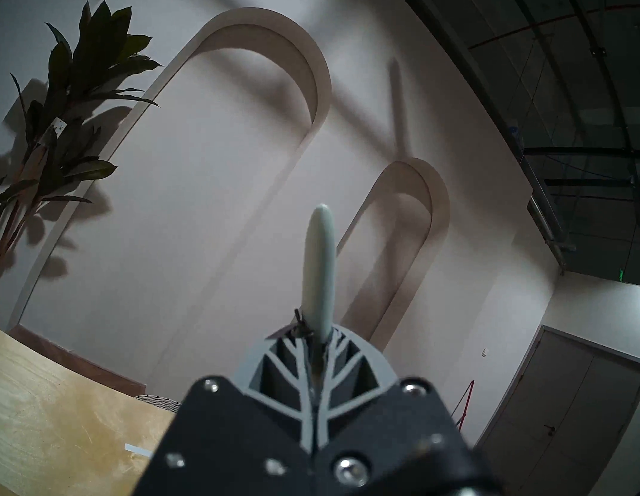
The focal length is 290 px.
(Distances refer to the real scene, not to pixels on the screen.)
Between point (489, 294) and point (99, 138), the distance is 3.5 m.
The z-distance from the camera to point (108, 227) is 1.4 m.
The camera's distance to point (99, 138) comes out to 1.2 m.
Measured point to point, point (563, 405) and point (108, 227) are 4.8 m apart.
